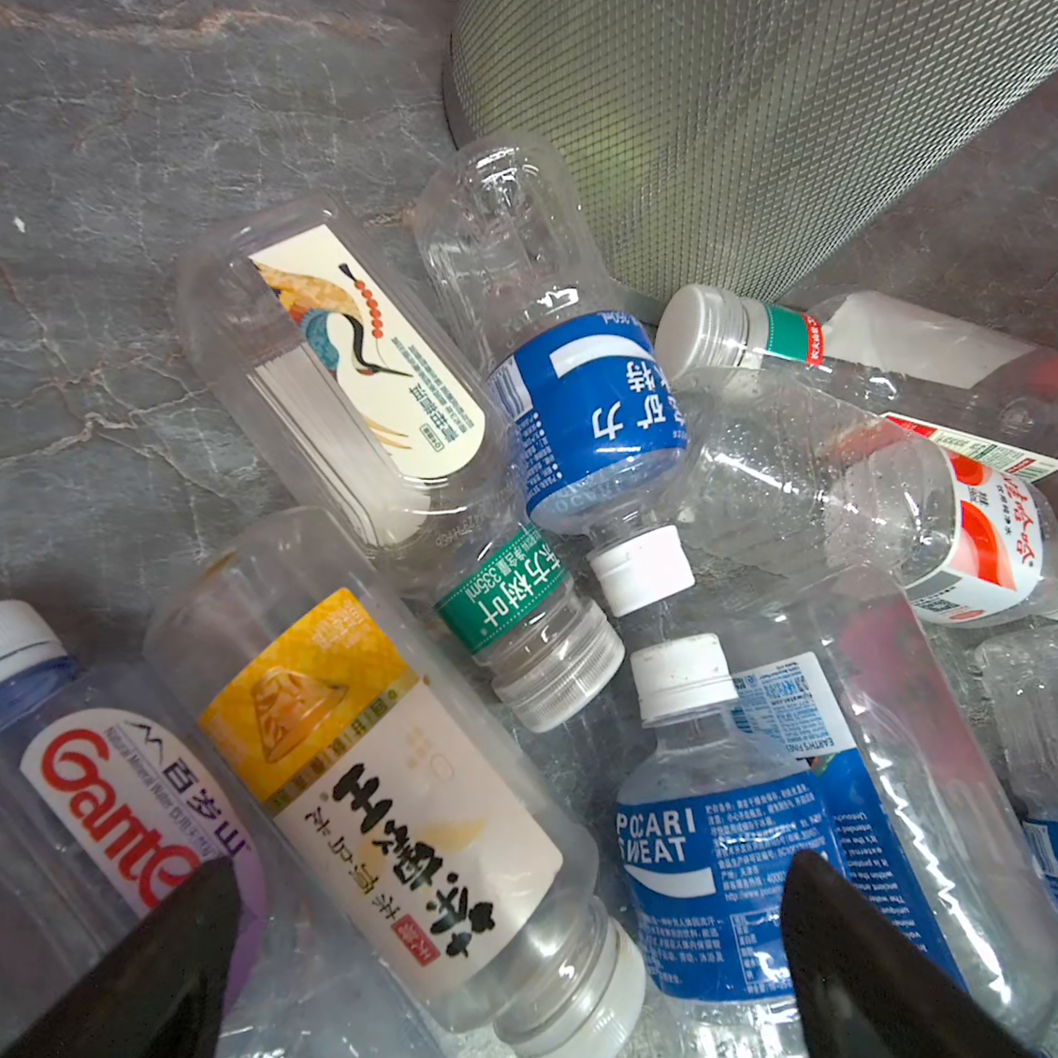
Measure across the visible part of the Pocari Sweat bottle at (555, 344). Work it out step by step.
Real span ≈ 12.9 cm
Endpoints: (473, 143), (622, 506)
Span in pixels = √((622 - 473)² + (506 - 143)²) = 392 px
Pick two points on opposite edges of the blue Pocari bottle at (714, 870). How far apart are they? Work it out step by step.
Real span ≈ 5.7 cm
Endpoints: (632, 889), (834, 844)
Span in pixels = √((834 - 632)² + (889 - 844)²) = 207 px
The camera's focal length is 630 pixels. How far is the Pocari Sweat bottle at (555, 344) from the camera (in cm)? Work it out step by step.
Distance from the camera = focal length × real span / span in pixels = 630 × 12.9 / 392 = 20.7 cm
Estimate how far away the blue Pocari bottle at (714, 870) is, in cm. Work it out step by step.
Distance from the camera = focal length × real span / span in pixels = 630 × 5.7 / 207 = 17.3 cm
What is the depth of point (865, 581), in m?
0.220
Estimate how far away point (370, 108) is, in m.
0.285
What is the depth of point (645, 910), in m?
0.183
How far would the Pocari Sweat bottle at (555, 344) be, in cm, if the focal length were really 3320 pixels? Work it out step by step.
Distance from the camera = focal length × real span / span in pixels = 3320 × 12.9 / 392 = 109.3 cm
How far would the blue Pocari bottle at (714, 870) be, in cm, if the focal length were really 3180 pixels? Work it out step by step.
Distance from the camera = focal length × real span / span in pixels = 3180 × 5.7 / 207 = 87.6 cm
